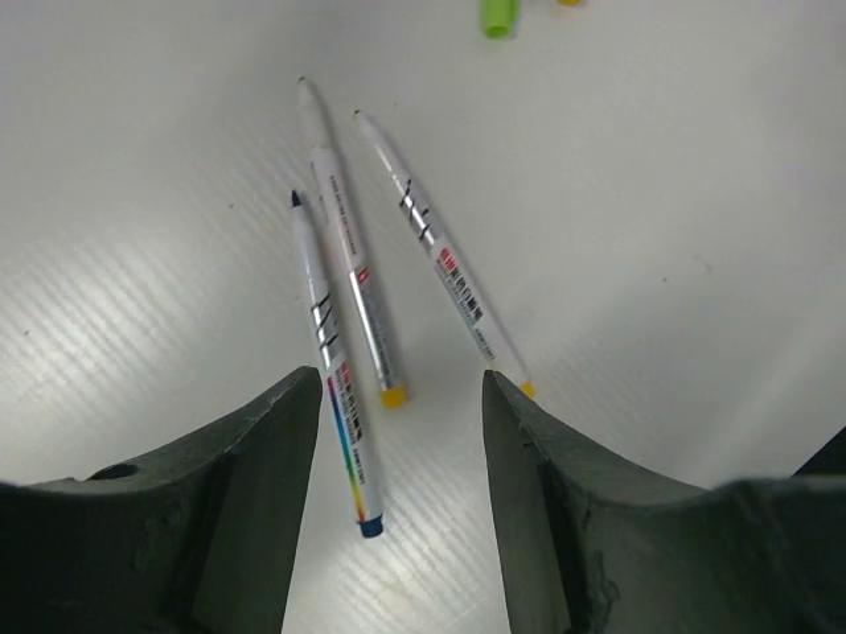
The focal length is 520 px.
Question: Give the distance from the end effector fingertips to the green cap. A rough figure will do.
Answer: 145 millimeters

